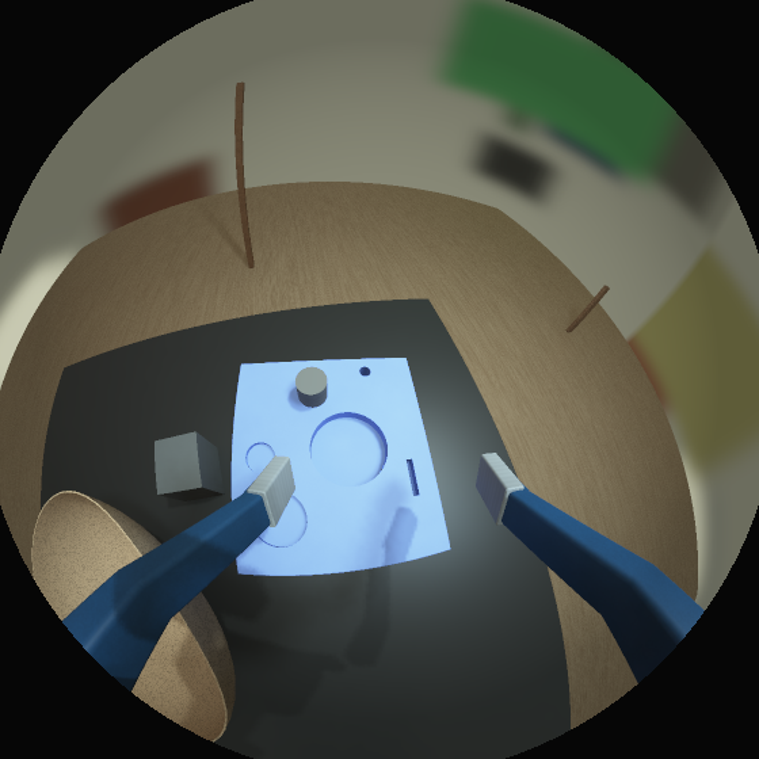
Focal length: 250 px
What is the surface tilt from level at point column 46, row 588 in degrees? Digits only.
85
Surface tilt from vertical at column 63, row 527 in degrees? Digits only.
15
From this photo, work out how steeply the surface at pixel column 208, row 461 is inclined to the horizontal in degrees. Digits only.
90
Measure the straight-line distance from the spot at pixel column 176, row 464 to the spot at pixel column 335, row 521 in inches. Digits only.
4.2
